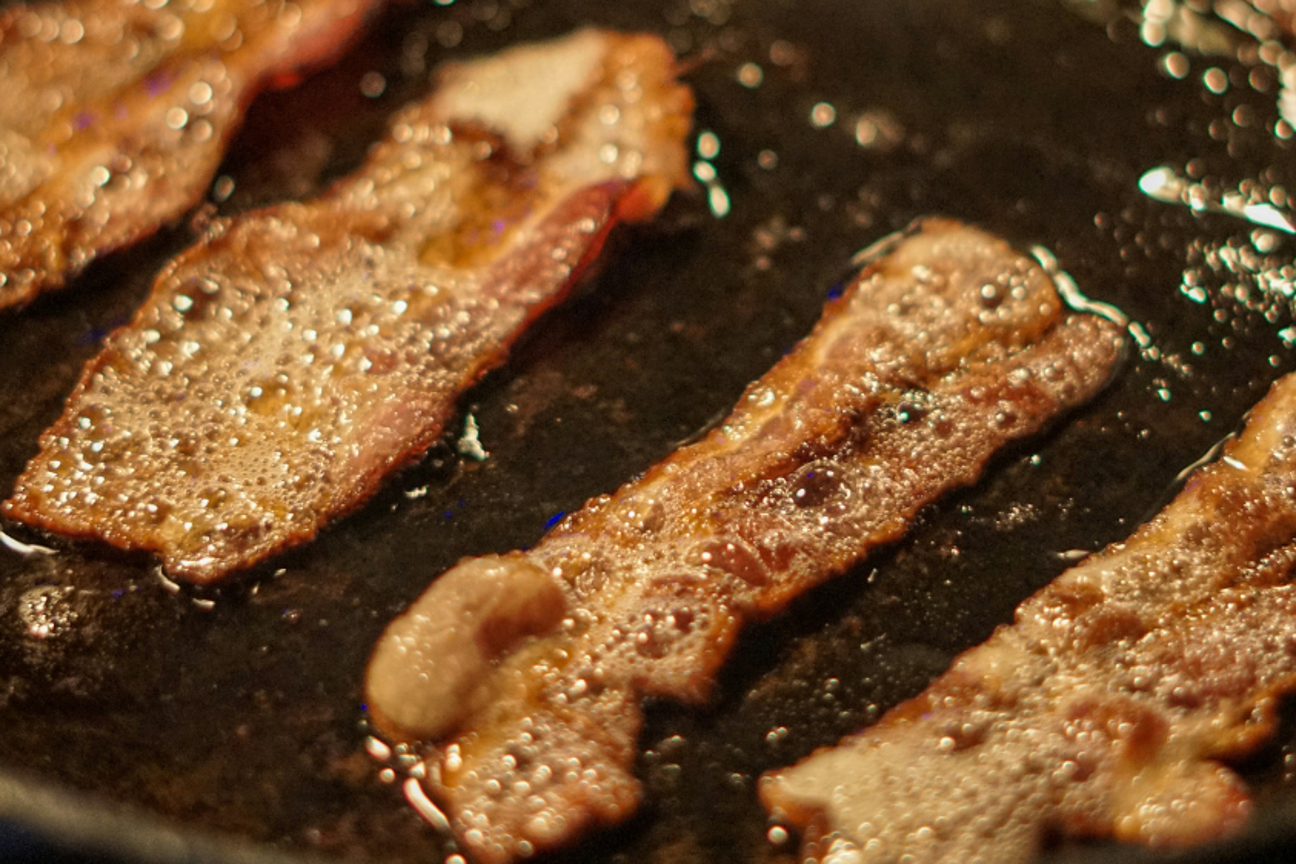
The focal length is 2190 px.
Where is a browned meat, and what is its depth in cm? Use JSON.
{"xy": [360, 309], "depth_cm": 30.2}
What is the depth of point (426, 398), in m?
0.290
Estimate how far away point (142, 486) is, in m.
0.279
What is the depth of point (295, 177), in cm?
33.2
